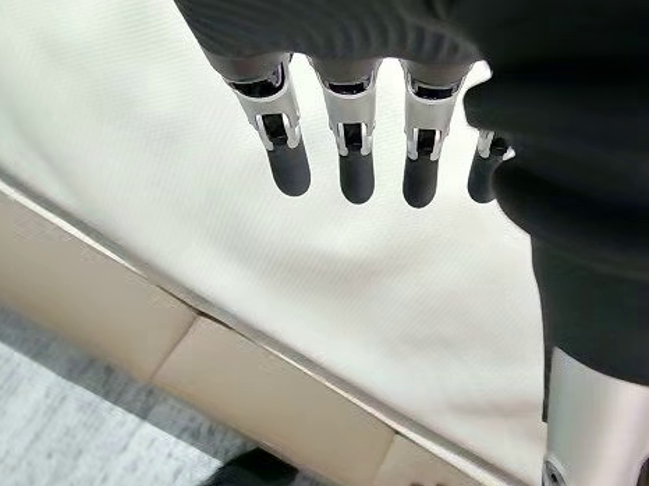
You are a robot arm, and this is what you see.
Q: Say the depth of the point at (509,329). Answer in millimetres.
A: around 317 millimetres
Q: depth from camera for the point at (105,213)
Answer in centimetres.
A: around 40 centimetres
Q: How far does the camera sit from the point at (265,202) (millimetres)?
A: around 345 millimetres
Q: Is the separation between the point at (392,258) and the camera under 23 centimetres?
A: nope
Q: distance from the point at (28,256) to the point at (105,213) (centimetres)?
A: around 9 centimetres
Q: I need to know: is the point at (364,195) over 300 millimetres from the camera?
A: nope
